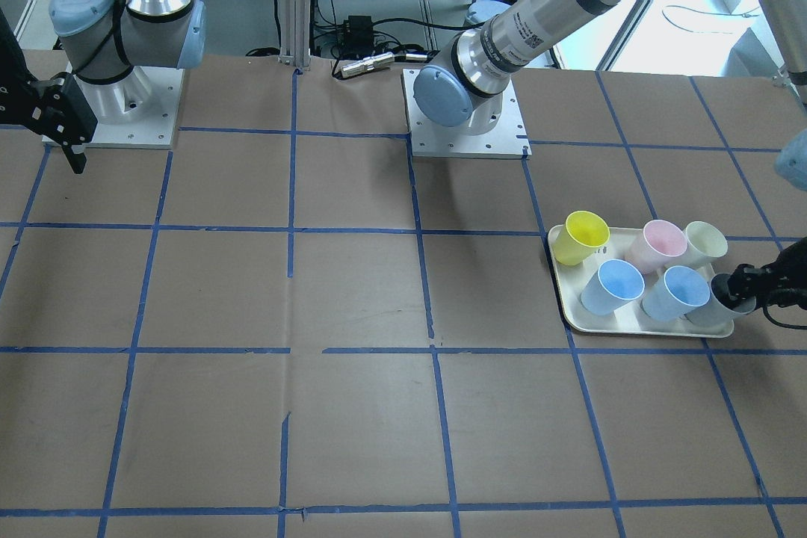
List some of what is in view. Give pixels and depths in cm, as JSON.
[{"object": "grey ikea cup", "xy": [713, 313], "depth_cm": 85.7}, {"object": "cream white cup", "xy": [705, 243], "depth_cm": 93.1}, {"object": "pink cup", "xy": [660, 241], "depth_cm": 93.8}, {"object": "beige tray", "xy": [602, 292], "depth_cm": 85.7}, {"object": "blue cup near yellow", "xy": [618, 282], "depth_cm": 89.4}, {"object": "blue cup", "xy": [681, 290], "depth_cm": 88.8}]
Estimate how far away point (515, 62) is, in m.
0.800
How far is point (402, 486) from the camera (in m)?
0.757
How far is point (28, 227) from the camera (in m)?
0.945
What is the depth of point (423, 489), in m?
0.753
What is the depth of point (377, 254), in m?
0.949
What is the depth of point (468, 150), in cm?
108.0
